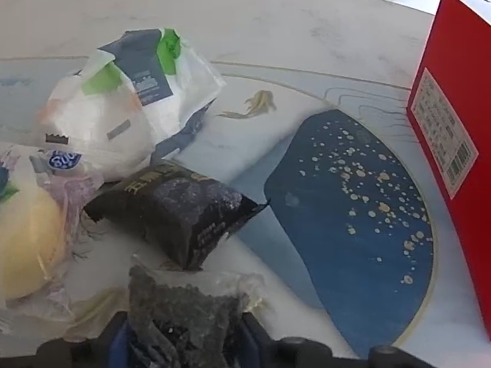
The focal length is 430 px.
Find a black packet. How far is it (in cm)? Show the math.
Location: (178, 210)
Edges: (155, 245), (194, 172)
Apparent size = √((194 − 155)² + (245 − 172)²) = 83 px
True size ≈ 3.7 cm
Distance = focal length × true size ÷ apparent size = 430 × 3.7 ÷ 83 = 19.2 cm
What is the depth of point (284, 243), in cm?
20.8
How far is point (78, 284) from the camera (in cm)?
18.7
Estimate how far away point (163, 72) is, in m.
0.25
